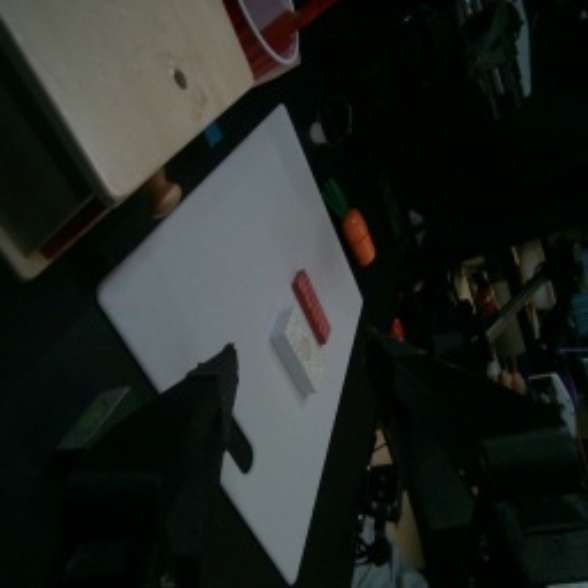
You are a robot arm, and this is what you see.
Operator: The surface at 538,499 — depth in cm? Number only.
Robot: 7.2
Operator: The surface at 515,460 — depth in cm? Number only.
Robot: 7.1
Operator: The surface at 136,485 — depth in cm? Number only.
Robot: 7.0
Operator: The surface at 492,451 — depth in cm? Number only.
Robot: 7.2
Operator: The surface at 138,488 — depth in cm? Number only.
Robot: 7.0
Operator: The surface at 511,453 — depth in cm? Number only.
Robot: 7.2
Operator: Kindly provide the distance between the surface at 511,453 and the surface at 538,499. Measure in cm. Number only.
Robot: 0.9
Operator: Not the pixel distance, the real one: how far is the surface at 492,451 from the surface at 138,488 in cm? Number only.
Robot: 7.1
